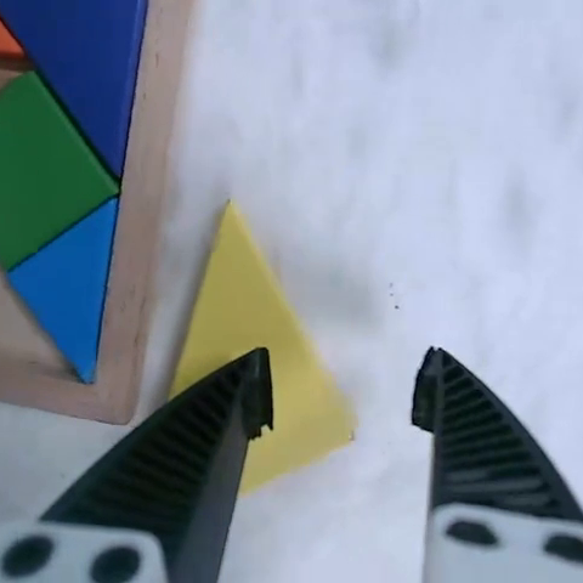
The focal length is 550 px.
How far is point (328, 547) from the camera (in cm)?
15.0
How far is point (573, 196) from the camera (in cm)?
13.6
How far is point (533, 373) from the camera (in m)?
0.141
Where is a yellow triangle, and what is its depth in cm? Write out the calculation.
Position in the image: (252, 310)
Endpoints: (169, 392), (297, 318)
Span in pixels = √((297 − 169)² + (392 − 318)²) = 148 px
Real span ≈ 4.0 cm
Depth = focal length × real span ÷ span in pixels = 550 × 4.0 ÷ 148 = 14.9 cm
